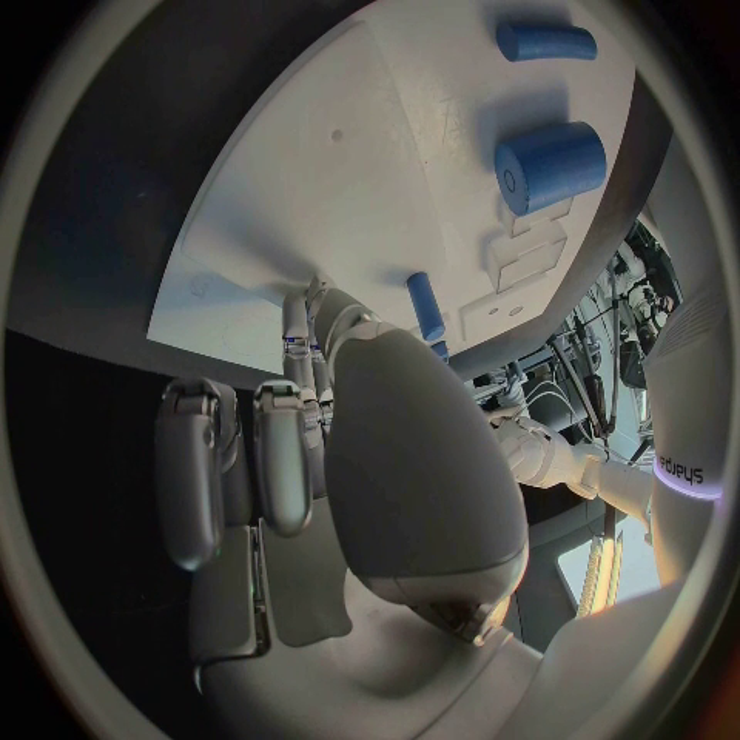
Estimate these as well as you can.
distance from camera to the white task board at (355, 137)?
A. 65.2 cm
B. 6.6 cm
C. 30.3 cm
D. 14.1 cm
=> B
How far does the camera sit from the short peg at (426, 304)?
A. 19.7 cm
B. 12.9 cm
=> B
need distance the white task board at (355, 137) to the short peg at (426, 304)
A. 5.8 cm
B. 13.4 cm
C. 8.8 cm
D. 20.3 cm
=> C
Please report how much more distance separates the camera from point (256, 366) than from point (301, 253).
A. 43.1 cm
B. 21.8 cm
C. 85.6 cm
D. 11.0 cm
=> D
